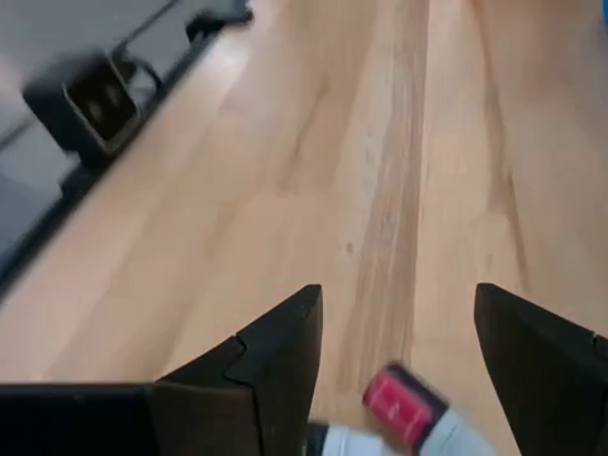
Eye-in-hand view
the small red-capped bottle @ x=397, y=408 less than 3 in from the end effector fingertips yes
